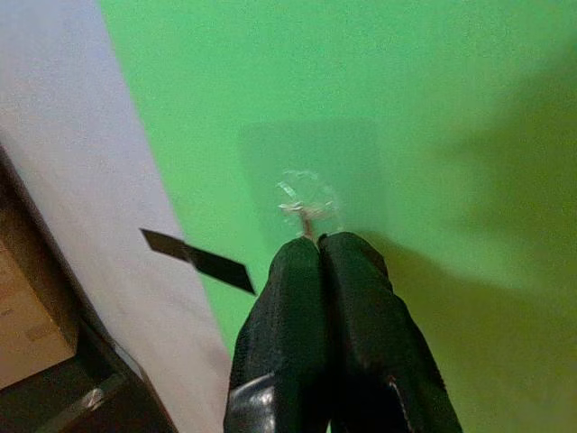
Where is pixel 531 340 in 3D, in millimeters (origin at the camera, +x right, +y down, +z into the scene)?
(56, 29, 84)

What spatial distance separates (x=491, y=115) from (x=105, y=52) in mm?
168

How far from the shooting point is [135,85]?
0.161m

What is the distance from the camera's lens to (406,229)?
94 mm

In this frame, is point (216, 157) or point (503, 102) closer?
point (503, 102)

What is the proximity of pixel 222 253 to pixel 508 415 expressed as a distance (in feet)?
0.402

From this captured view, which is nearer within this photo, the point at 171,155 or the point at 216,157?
the point at 216,157

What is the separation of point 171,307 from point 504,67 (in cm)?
26.2

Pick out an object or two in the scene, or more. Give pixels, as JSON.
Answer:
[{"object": "small clear hook", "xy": [305, 191]}]

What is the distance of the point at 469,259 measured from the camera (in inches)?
3.36

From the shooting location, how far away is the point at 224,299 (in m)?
0.194

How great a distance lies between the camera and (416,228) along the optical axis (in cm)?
9.1

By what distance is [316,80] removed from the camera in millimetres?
93

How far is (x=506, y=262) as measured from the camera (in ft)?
0.262

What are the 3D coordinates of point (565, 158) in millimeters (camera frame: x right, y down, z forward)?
(50, -10, 65)

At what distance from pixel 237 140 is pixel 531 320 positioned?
0.097 m

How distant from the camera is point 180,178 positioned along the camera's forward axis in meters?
0.168

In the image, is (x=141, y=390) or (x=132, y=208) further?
(x=141, y=390)
